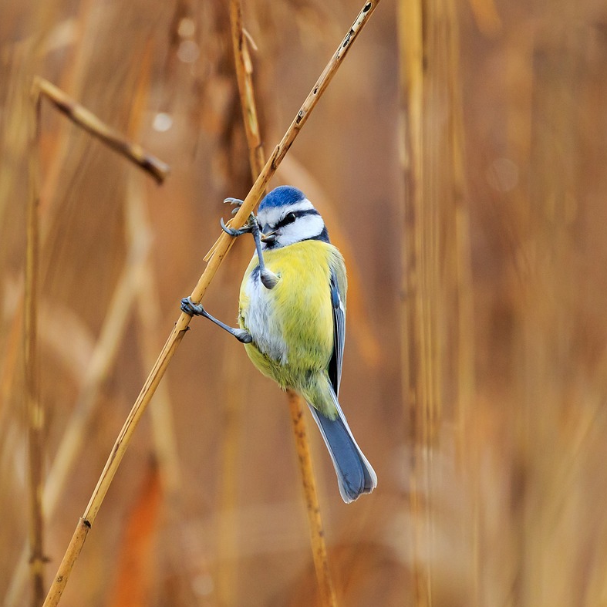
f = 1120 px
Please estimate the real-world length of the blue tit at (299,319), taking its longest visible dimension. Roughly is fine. 4 in
